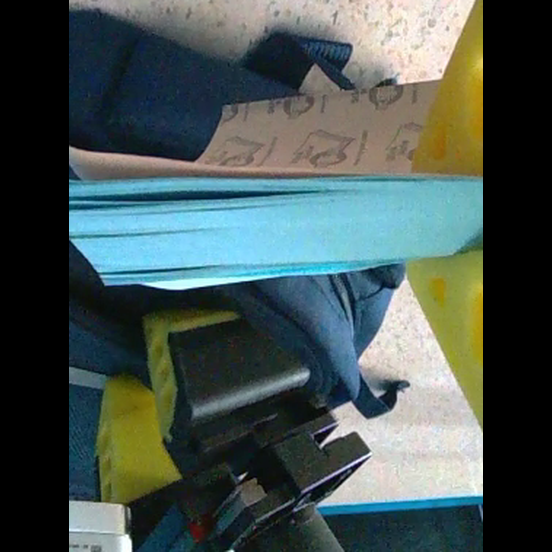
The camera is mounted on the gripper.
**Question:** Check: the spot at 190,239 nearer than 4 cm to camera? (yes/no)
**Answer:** no

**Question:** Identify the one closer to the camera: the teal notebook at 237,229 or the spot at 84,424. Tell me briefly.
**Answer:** The closer one is the teal notebook at 237,229.

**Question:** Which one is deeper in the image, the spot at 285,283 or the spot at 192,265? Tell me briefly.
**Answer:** The spot at 285,283 is further away.

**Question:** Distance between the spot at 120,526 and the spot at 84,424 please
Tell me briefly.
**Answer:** My estimate is 11.8 cm.

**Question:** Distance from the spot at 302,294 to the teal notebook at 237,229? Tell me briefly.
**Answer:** Roughly 16.3 cm.

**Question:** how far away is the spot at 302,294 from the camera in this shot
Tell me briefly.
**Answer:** It's roughly 23.5 cm from the lens.

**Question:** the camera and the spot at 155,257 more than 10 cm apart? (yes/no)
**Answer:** no

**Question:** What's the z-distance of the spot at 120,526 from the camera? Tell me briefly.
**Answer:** It's 18.2 cm away.

